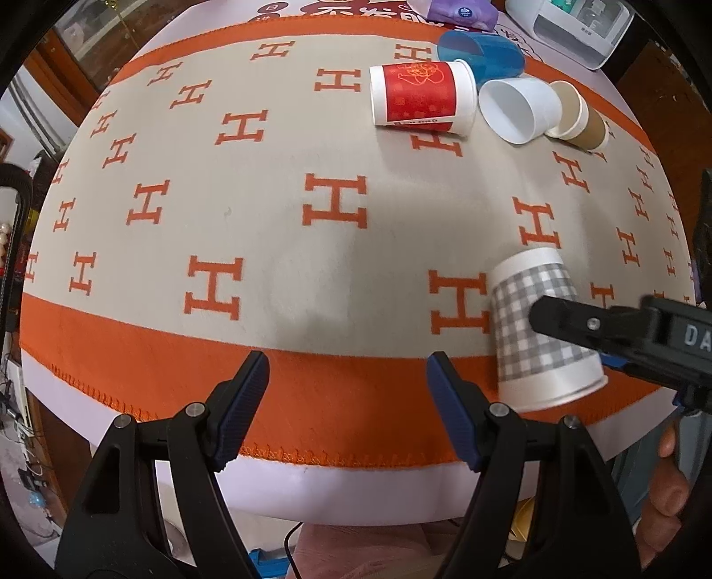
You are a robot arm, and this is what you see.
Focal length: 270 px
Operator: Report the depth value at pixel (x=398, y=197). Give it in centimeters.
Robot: 20.2 centimeters from the camera.
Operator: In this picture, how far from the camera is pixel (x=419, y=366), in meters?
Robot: 0.176 meters.
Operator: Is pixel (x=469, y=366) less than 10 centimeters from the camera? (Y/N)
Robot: N
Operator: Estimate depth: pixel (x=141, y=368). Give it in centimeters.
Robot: 16.8 centimeters or so.
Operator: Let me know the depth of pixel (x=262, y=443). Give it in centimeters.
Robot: Pixel (x=262, y=443) sits about 16.1 centimeters away.
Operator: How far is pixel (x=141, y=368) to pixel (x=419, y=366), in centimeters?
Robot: Around 21.8 centimeters.
